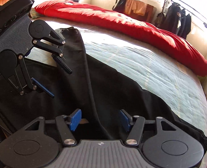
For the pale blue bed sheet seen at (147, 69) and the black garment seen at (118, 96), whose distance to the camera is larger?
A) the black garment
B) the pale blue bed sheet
B) the pale blue bed sheet
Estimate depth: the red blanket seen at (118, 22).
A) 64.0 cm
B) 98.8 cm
A) 64.0 cm
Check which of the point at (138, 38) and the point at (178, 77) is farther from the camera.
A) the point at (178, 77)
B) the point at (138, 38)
B) the point at (138, 38)
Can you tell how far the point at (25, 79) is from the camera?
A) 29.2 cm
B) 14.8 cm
B) 14.8 cm
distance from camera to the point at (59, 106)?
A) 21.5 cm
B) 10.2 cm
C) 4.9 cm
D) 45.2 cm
A) 21.5 cm
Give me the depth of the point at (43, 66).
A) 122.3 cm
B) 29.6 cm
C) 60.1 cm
B) 29.6 cm
